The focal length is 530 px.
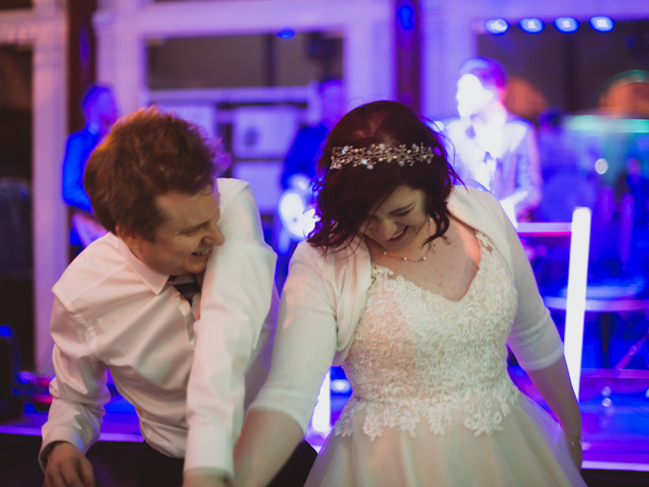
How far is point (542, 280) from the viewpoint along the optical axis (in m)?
3.54

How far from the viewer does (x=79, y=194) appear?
333cm

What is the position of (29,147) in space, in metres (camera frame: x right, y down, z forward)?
(-2.53, -0.82, 4.52)

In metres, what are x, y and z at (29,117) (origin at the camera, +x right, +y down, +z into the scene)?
(-2.52, -1.08, 4.50)

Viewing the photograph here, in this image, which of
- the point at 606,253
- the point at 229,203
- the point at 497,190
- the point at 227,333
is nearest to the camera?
the point at 227,333

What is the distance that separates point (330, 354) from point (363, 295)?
144 mm

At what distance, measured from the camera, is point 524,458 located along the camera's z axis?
119 cm

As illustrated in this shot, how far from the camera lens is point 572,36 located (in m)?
4.11

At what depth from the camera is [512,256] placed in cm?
131

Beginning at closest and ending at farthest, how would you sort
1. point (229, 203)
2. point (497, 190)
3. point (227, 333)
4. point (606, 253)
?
1. point (227, 333)
2. point (229, 203)
3. point (497, 190)
4. point (606, 253)

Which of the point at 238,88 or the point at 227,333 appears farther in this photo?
the point at 238,88

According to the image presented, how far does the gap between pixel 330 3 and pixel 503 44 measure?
1.37 meters

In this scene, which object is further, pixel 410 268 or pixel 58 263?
pixel 58 263

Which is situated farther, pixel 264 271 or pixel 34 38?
pixel 34 38

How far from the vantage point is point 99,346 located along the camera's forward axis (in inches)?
41.8

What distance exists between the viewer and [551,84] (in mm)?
4306

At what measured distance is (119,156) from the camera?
2.93ft

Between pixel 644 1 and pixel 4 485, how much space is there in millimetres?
4764

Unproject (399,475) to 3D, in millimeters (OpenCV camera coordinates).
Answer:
(156, 478, 1101)

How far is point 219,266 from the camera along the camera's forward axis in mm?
981

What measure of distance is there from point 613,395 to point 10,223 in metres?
4.76

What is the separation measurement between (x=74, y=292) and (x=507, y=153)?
111 inches

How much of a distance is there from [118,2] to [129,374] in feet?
13.6
